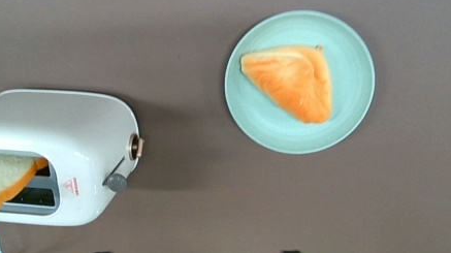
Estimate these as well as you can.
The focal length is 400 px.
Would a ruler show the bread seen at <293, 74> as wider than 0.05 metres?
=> Yes
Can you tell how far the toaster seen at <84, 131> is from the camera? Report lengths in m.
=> Its depth is about 0.480 metres.
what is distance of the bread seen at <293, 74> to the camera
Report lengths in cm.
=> Maybe 51.8 centimetres.
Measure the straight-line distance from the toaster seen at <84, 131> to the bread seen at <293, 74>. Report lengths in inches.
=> Best guess: 10.7 inches.
